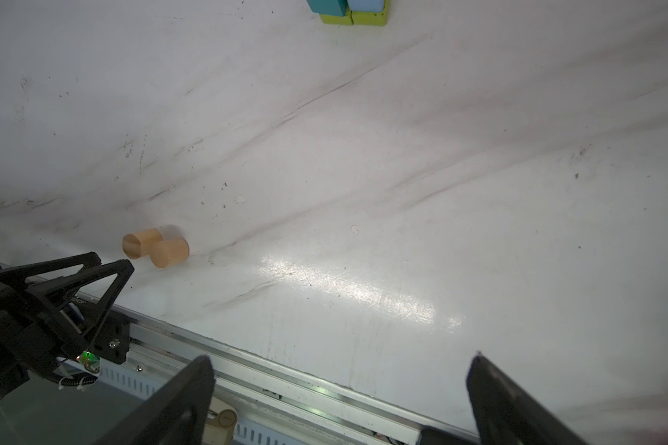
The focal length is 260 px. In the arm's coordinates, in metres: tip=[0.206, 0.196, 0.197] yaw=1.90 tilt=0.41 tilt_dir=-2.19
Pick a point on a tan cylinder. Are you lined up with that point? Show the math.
Tan cylinder: pixel (138, 241)
Where the gripper would land: (380, 249)
Gap right in the picture ≈ -0.283 m
Gap up in the picture ≈ 0.000 m
Picture right, in the arm's axes = (cos(yaw), sin(yaw)) = (cos(1.90), sin(1.90)) = (-0.323, 0.946)
Picture up, in the arm's axes = (-sin(yaw), cos(yaw)) = (-0.946, -0.323)
Move = gap right * picture right + gap up * picture up = -0.283 * (-0.323, 0.946) + 0.000 * (-0.946, -0.323) = (0.091, -0.268) m
Goal = tip + move = (0.206, 0.196) + (0.091, -0.268) = (0.297, -0.072) m
Length of the move = sqrt(0.091^2 + (-0.268)^2) = 0.283 m
Lined up (within 0.02 m)? 0.283 >= 0.02, so no
